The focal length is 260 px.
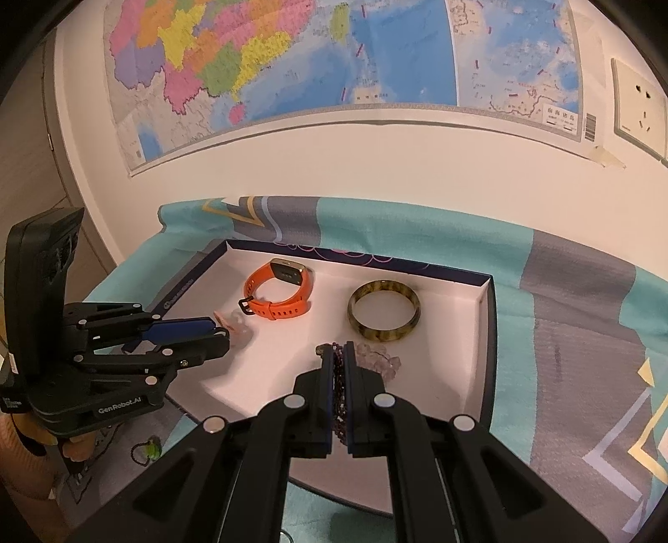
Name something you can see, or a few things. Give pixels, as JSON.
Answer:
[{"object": "purple bead strand", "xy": [339, 389]}, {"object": "pale bead bracelet", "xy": [382, 359]}]

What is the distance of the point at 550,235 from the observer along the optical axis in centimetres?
19.7

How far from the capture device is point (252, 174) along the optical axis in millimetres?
334

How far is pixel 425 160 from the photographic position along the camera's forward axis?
0.228 metres

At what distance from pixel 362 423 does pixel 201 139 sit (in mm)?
448

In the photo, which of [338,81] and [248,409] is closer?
[248,409]

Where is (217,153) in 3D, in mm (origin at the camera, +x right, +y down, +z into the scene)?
(-188, -216, 334)

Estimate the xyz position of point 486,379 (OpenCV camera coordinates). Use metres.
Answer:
(0.097, 0.058, 0.136)

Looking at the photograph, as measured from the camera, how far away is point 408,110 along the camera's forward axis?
0.655ft

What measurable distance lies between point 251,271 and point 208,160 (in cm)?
23.5

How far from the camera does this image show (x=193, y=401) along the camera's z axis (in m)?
0.171

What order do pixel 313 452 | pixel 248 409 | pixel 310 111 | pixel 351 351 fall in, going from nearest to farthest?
pixel 313 452 < pixel 351 351 < pixel 248 409 < pixel 310 111

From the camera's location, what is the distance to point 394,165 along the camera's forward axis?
0.807 feet

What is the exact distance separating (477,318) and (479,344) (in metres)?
0.028

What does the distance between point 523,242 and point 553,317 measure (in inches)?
3.31

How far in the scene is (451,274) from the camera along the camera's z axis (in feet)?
0.660

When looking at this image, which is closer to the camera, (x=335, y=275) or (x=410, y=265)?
(x=410, y=265)

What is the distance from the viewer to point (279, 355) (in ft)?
0.646
